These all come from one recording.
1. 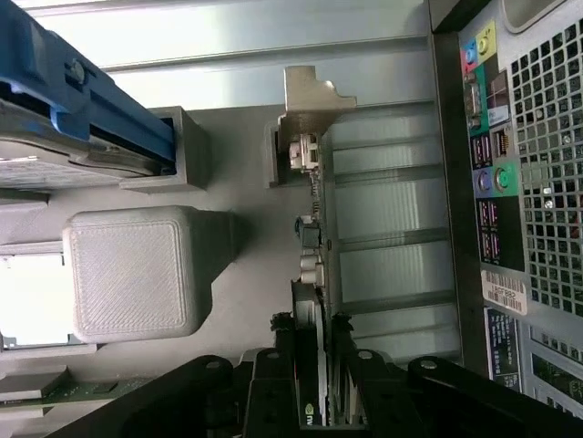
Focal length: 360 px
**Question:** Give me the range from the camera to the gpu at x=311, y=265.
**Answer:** Its depth is about 15.1 centimeters.

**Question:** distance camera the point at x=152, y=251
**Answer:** The point at x=152, y=251 sits about 7.5 centimeters away.

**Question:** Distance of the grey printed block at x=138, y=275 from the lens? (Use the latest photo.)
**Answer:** 7.5 centimeters from the camera.

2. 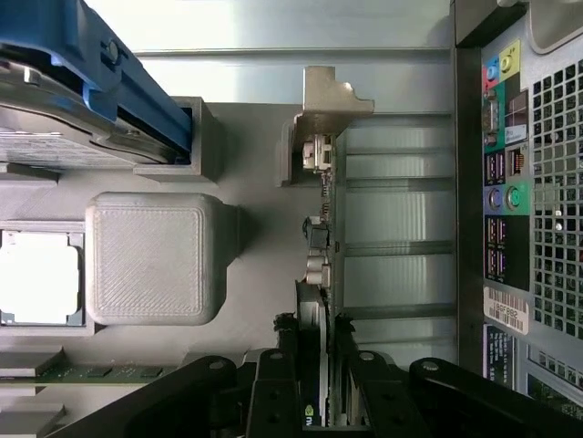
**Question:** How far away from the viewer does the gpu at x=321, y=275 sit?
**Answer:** The depth is 15.0 centimeters.

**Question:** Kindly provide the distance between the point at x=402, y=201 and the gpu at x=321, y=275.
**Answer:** roughly 9.8 centimeters

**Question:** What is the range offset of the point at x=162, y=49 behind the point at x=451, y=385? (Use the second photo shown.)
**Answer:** Close to 12.7 centimeters.

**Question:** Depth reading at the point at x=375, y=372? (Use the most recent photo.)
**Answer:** Close to 9.7 centimeters.

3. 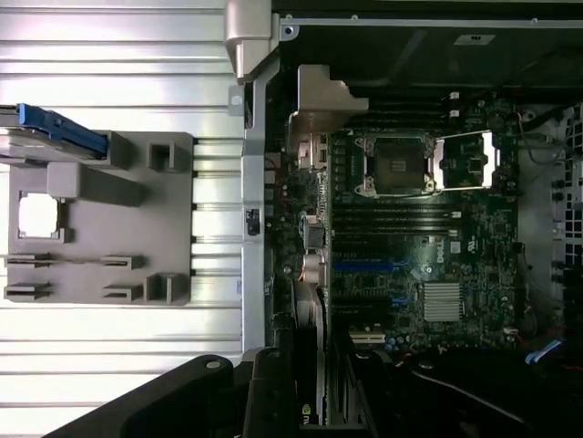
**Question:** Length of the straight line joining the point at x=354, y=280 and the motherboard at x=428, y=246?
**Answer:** About 9.5 centimeters, straight-line.

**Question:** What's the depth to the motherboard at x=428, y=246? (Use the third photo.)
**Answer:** The depth is 41.7 centimeters.

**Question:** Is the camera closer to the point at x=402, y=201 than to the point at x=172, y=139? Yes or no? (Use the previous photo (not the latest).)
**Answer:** no

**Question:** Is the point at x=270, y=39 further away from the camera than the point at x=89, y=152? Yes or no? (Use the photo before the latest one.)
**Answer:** yes

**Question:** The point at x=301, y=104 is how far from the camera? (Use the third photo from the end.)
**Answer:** Maybe 9.7 centimeters.

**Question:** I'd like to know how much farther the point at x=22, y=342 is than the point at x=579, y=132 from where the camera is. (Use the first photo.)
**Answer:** The point at x=22, y=342 is 6.7 centimeters farther back.

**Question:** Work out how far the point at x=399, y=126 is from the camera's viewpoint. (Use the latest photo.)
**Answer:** 41.7 centimeters or so.

